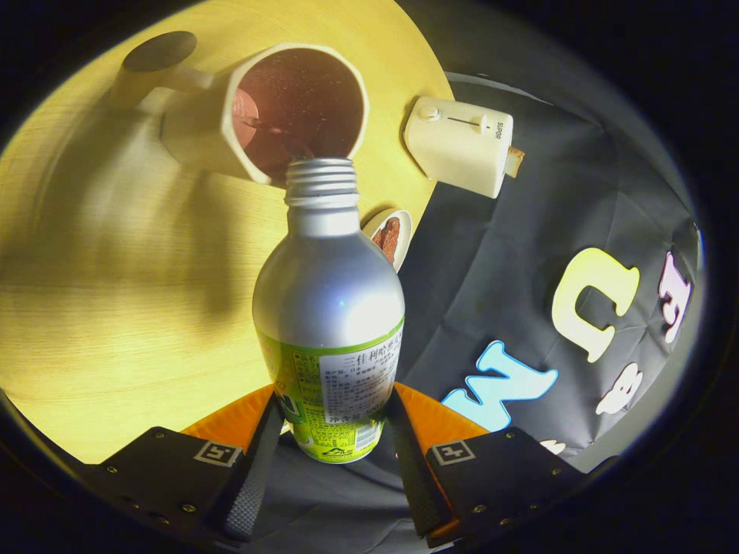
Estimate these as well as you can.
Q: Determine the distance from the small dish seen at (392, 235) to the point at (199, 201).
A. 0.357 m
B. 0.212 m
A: A
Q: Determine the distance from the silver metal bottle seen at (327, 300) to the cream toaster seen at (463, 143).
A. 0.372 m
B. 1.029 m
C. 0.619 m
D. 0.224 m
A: A
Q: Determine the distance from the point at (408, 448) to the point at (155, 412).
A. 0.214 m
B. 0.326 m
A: B
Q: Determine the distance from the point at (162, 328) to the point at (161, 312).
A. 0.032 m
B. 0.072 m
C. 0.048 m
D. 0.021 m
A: D
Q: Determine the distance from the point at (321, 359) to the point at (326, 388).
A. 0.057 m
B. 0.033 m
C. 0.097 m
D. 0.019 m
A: D
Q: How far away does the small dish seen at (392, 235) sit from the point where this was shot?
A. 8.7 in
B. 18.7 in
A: B
